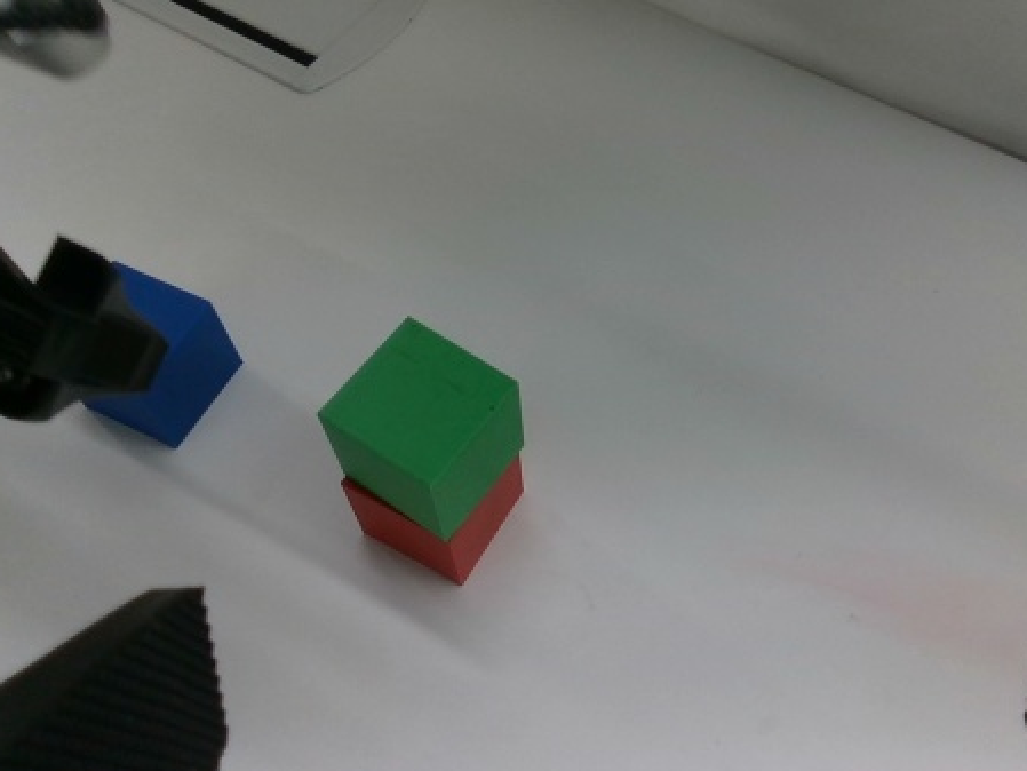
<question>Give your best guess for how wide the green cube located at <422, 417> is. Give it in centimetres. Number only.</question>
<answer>6.7</answer>
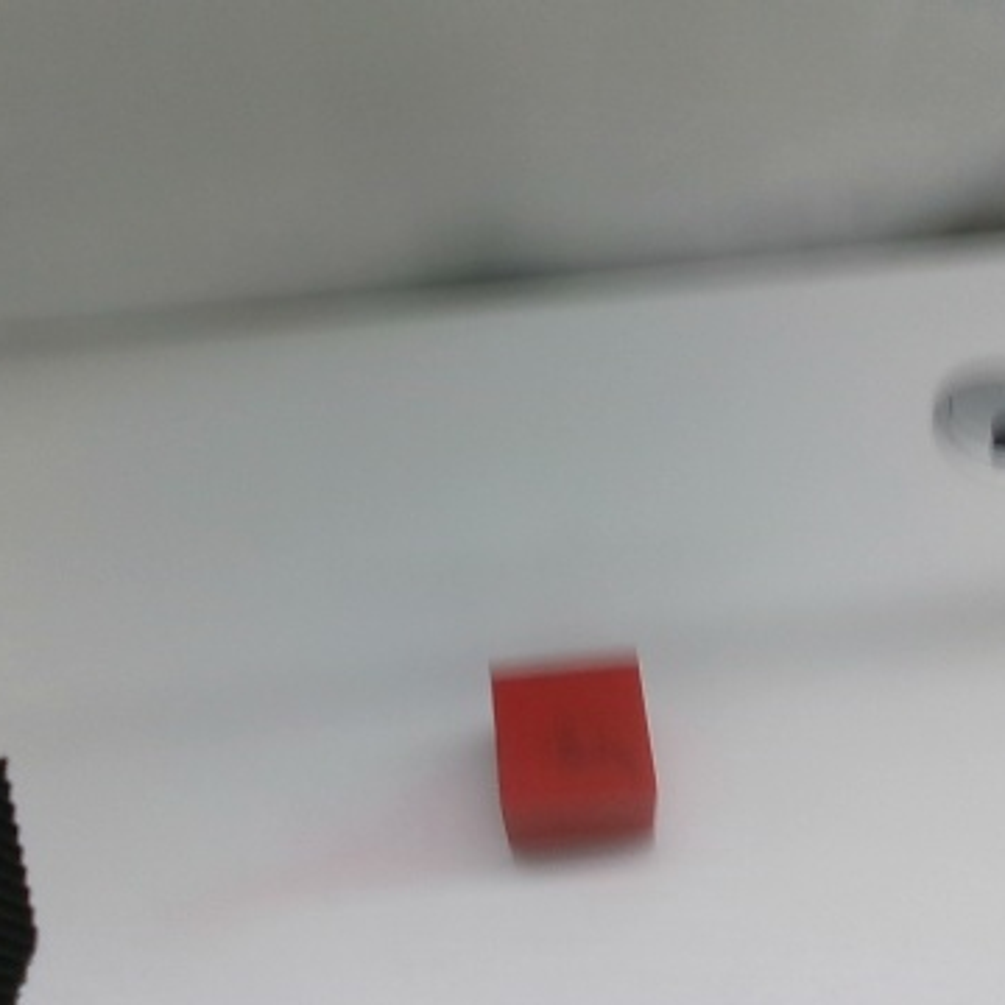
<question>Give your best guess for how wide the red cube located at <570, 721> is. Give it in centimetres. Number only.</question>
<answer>4.9</answer>
